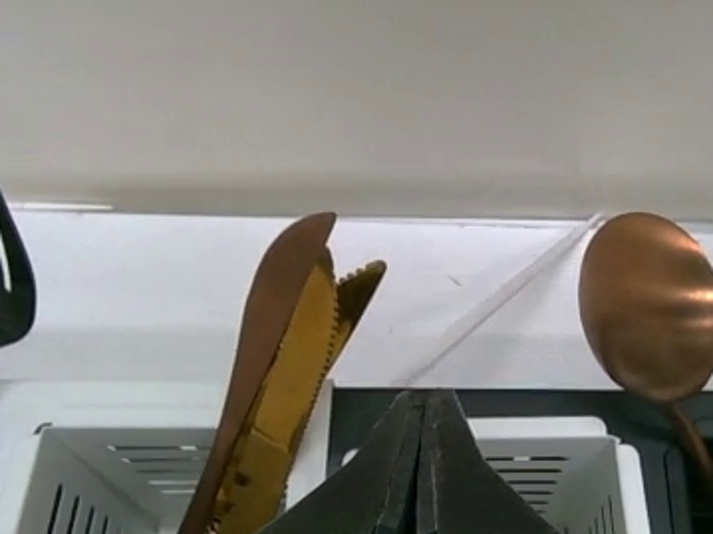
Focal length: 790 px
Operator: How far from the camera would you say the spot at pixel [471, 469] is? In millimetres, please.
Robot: roughly 99 mm
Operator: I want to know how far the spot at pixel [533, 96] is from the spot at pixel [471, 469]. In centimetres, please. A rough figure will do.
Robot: roughly 29 cm
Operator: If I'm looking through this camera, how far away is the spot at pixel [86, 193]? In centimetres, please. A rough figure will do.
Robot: roughly 45 cm
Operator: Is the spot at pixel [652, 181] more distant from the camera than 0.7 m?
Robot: no
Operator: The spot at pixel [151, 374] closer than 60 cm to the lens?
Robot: yes
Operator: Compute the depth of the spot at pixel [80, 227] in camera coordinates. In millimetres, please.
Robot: roughly 442 mm
